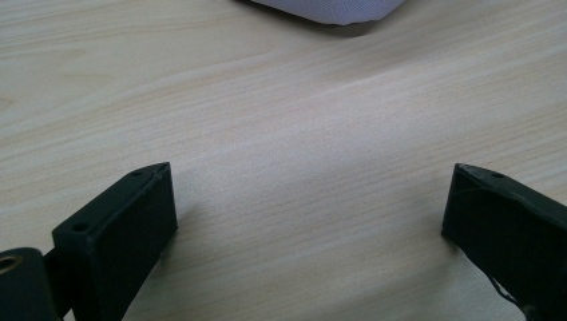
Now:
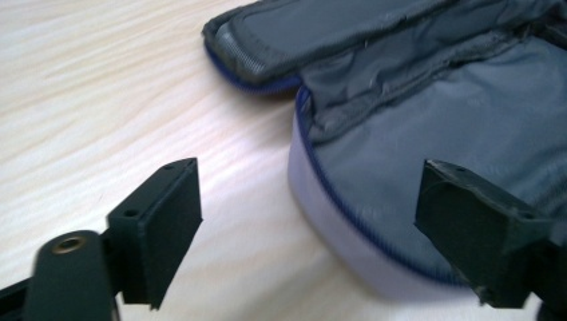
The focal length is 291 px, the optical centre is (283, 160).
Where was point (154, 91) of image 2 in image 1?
out of view
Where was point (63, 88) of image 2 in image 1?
out of view
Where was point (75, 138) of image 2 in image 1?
out of view
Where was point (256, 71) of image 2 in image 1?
out of view
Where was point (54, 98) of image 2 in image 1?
out of view
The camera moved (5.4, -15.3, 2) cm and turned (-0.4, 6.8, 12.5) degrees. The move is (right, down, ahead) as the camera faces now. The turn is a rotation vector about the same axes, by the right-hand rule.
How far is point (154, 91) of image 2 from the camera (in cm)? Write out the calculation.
Same point in image 1: out of view, so can't triangulate
Depth: about 19.1 cm
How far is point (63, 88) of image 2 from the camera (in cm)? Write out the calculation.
Same point in image 1: out of view, so can't triangulate
Depth: about 19.2 cm
